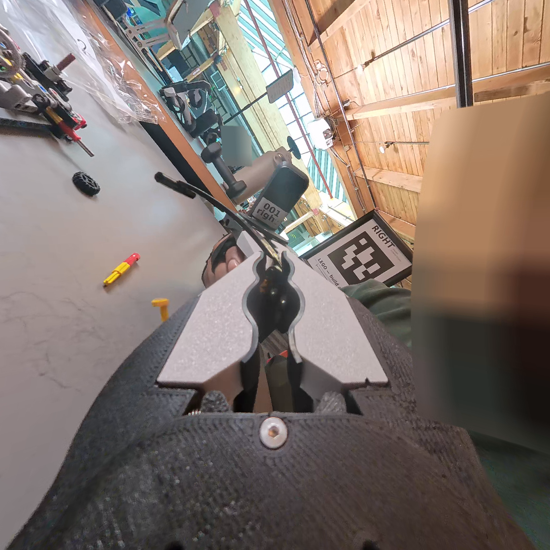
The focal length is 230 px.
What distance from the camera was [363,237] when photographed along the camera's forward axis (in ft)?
2.541

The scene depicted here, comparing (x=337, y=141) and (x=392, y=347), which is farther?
(x=337, y=141)

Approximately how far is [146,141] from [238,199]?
1.035 feet

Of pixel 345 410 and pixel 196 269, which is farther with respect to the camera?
pixel 196 269

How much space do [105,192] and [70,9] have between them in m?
0.382

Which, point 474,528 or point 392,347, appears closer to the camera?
point 474,528

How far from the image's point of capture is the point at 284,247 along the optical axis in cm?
25.7

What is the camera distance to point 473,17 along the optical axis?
2123mm

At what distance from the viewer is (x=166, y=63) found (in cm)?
490.2

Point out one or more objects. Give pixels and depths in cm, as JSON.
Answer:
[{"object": "black wheel", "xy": [85, 184], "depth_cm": 20.5}, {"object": "panel", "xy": [190, 187], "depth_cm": 16.2}, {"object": "table", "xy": [51, 229], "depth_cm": 15.5}, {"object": "yellow pin", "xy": [162, 308], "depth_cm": 20.8}]

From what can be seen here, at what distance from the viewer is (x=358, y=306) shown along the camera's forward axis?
0.092m

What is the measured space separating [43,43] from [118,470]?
1.514 ft

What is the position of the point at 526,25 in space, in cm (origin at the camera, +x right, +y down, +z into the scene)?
(203.5, -201.4, 186.6)

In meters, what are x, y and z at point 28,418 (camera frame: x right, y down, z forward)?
(-0.100, 0.058, 0.094)

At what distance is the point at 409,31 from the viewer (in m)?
2.716

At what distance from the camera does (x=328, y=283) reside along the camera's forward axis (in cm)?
10.4

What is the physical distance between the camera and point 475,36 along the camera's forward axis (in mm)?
2204

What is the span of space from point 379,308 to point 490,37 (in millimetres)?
3337
